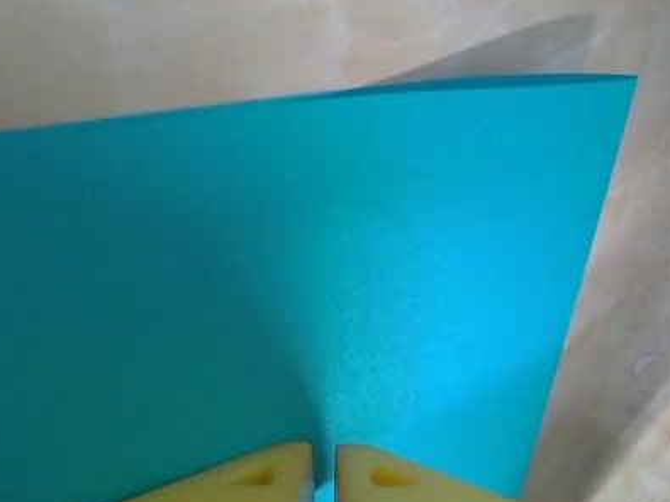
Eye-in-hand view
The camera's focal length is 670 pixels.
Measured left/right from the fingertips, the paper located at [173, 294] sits 1.5 centimetres left.
